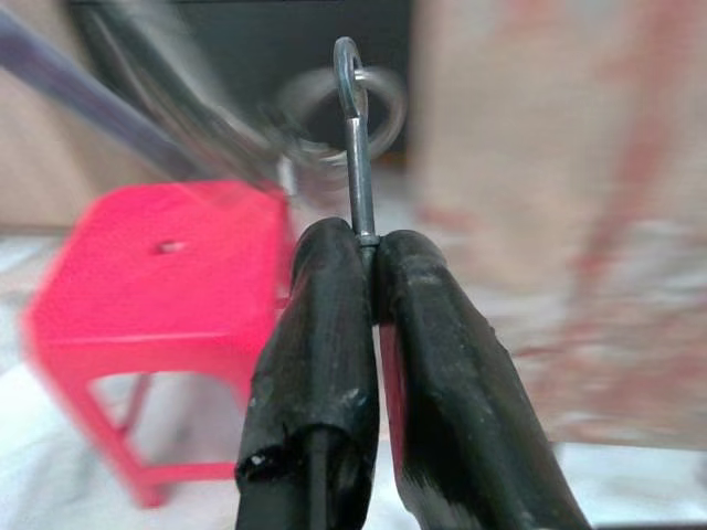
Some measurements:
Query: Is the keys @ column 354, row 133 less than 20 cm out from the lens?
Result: yep
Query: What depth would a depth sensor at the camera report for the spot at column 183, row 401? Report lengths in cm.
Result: 89.5
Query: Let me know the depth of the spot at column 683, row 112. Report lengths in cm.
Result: 25.0
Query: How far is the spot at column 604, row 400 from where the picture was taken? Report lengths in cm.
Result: 43.9
